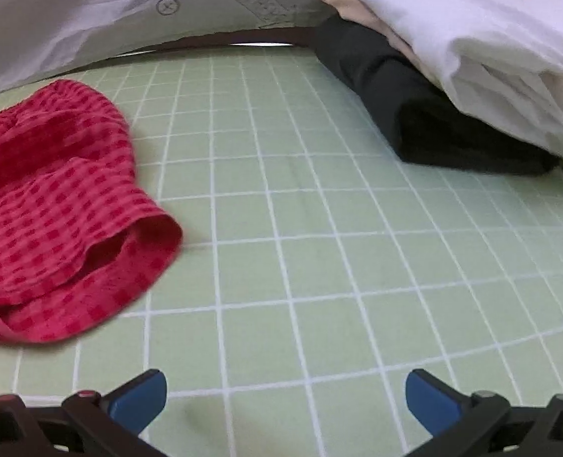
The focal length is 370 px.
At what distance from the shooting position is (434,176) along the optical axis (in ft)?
0.985

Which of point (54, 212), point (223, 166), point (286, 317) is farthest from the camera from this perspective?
point (223, 166)

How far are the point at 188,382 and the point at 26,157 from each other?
228 mm

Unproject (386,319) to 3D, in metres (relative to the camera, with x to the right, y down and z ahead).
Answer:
(0.058, 0.049, 0.192)

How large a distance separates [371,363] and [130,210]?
0.159 meters

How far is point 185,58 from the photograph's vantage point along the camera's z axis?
49.2 cm

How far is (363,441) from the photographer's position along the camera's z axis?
0.467ft

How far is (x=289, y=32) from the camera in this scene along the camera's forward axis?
20.46 inches

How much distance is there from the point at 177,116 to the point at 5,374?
278mm

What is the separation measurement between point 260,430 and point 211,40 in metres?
0.541

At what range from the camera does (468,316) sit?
0.197 metres

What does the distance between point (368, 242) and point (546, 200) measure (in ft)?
0.728

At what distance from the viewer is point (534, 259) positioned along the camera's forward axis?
238 millimetres

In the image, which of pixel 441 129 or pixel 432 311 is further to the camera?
pixel 441 129

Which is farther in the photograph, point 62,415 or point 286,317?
point 286,317

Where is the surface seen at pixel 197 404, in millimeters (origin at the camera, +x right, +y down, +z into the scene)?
(-39, 79, 151)

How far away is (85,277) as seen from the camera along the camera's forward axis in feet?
0.620

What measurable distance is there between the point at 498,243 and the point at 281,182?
17.1 centimetres

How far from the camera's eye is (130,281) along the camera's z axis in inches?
7.53

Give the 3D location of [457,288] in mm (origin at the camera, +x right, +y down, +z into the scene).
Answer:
(111, 35, 212)

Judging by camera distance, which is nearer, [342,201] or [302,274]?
[302,274]

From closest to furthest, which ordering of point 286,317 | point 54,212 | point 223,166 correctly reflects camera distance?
1. point 286,317
2. point 54,212
3. point 223,166

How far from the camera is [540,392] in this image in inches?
6.27
